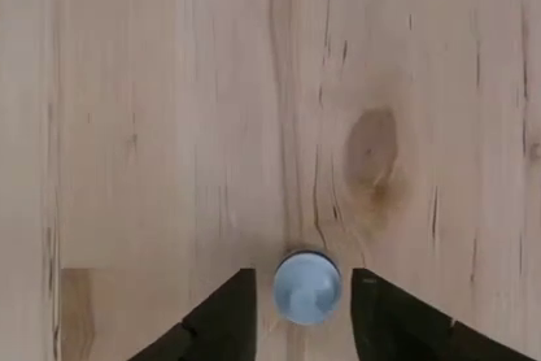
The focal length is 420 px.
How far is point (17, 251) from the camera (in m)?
0.15
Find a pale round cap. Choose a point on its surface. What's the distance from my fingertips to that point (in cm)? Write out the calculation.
Where the fingertips would meet: at (304, 284), depth ≈ 10.9 cm
Pale round cap: at (308, 287), depth ≈ 9.8 cm
Ahead = object depth − fingertip depth = 9.8 − 10.9 = -1.1 cm
Right of the fingertips ≈ 0.0 cm
Down from the fingertips ≈ -0.1 cm
Total distance = √(ahead² + right² + down²) = √((-1.1)² + 0.0² + (-0.1)²) = 1.1 cm
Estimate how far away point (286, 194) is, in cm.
14.1
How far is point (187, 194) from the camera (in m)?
0.14
